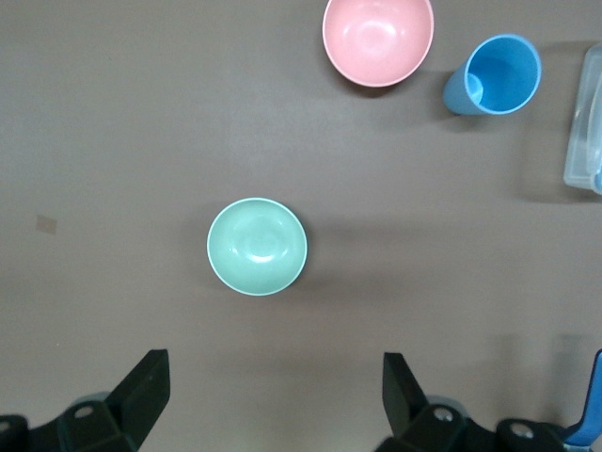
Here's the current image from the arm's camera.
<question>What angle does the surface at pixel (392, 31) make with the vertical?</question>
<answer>70°</answer>
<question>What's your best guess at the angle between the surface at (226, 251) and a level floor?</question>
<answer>41°</answer>
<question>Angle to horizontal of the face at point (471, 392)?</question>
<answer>0°</answer>
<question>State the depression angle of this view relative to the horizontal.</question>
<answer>81°</answer>
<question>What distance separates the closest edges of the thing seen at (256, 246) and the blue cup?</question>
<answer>25.1 centimetres</answer>
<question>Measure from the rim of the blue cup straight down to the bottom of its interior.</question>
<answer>10.2 centimetres</answer>
